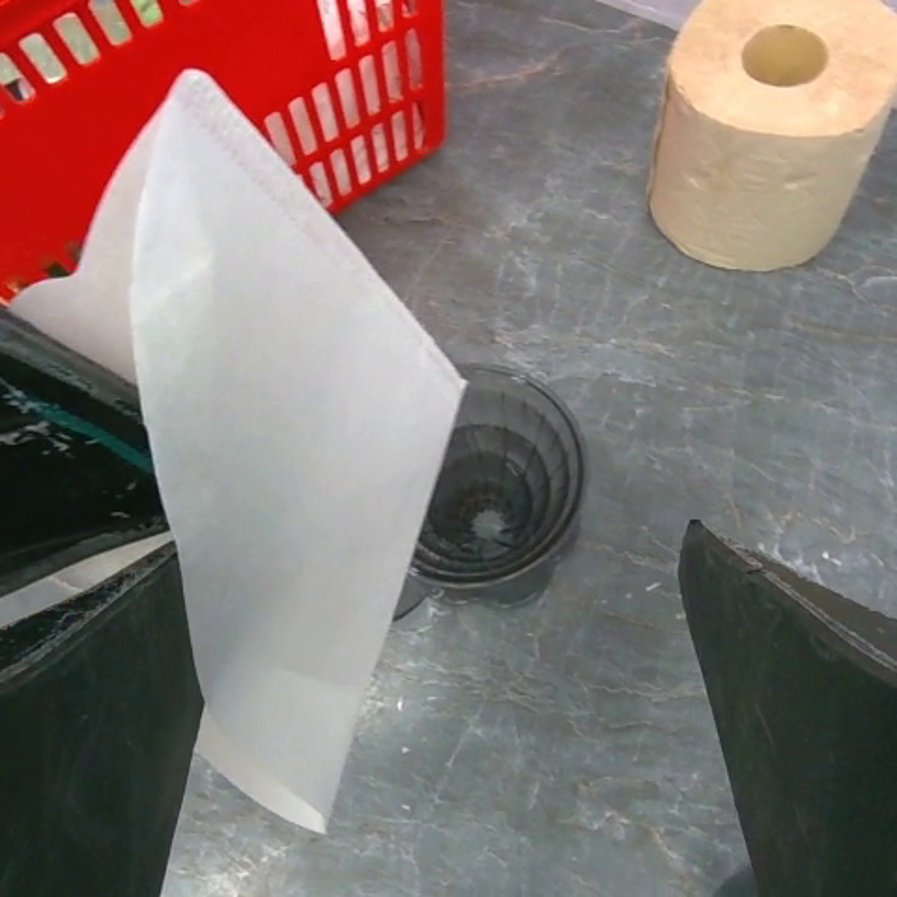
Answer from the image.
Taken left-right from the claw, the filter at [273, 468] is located 32 mm to the left.
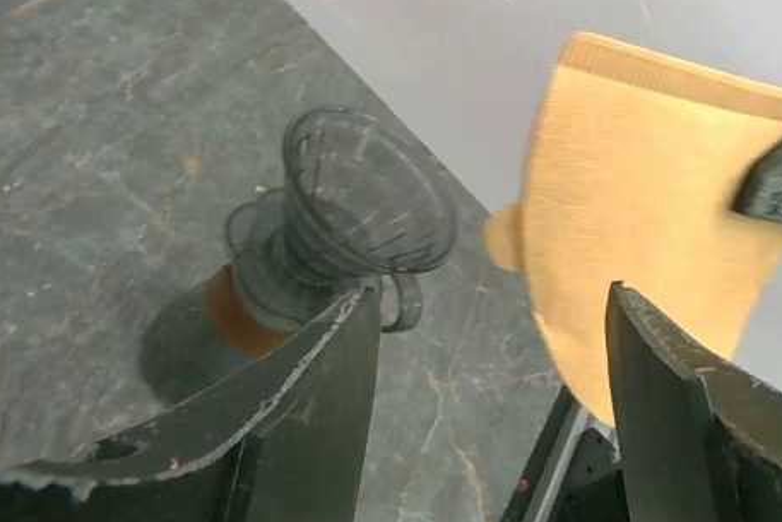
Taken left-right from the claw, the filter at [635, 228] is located 39 mm to the right.
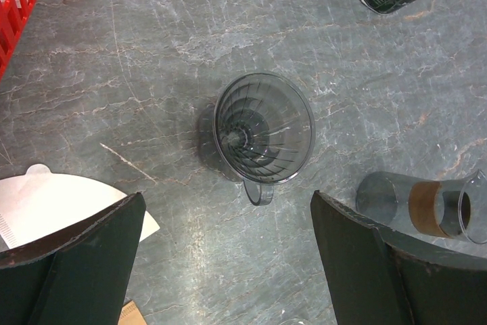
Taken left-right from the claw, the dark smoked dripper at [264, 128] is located 39 mm to the right.
